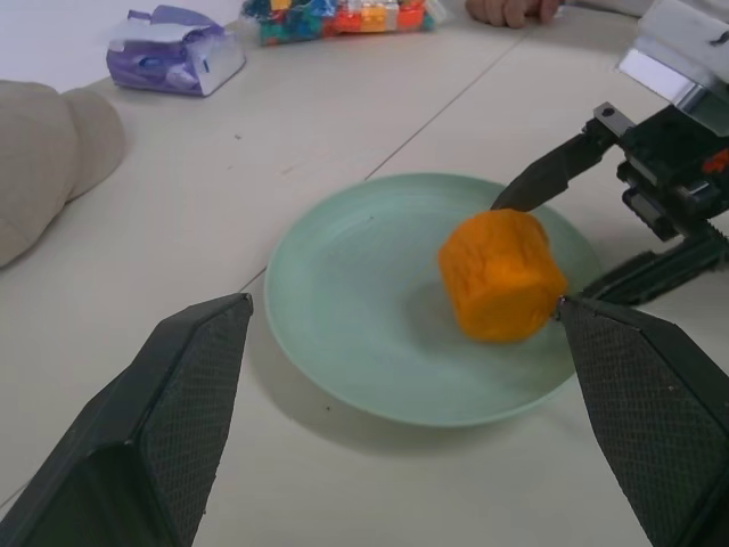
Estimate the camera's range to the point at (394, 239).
Approximately 12 inches.
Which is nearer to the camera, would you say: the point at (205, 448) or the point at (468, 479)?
Should be the point at (205, 448).
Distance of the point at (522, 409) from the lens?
Its depth is about 8 inches.
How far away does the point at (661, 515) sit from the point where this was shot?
It's about 3 inches away.
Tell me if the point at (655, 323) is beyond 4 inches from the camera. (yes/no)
no
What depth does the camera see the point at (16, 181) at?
About 13 inches from the camera.
